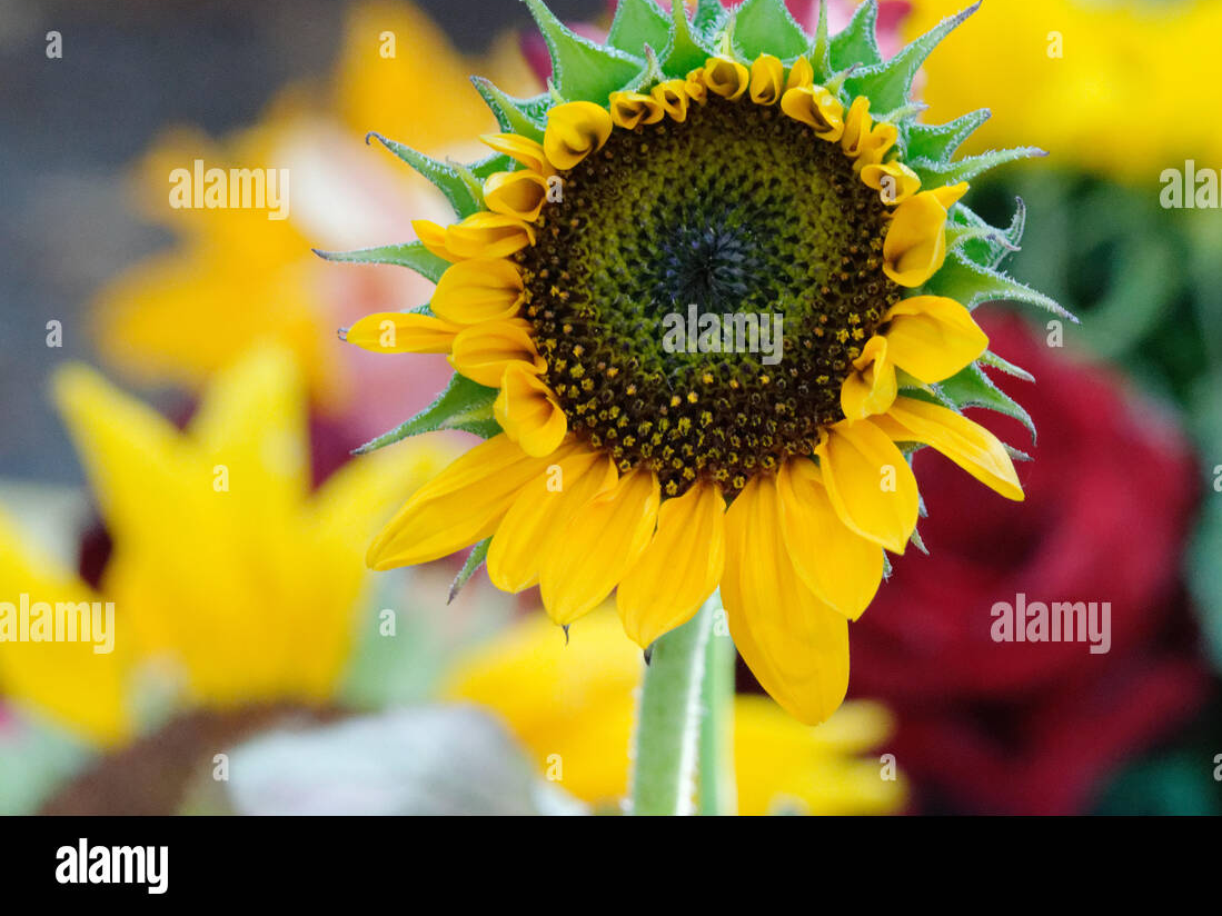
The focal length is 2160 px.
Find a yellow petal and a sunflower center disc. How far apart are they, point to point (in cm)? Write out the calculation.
Yellow petal: at (780, 611), depth ≈ 29.8 cm
Sunflower center disc: at (693, 268), depth ≈ 32.0 cm
Gap in the image plane ≈ 5.0 cm
Depth gap = 32.0 - 29.8 = 2.2 cm
Total distance = √(gap in the image plane² + depth gap²) = √(5.0² + 2.2²) = 5.5 cm
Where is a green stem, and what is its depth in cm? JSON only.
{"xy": [716, 719], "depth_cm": 35.6}
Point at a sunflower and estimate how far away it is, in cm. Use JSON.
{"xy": [724, 254], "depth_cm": 32.1}
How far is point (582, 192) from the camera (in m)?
0.314
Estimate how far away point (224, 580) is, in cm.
49.5
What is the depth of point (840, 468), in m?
0.301
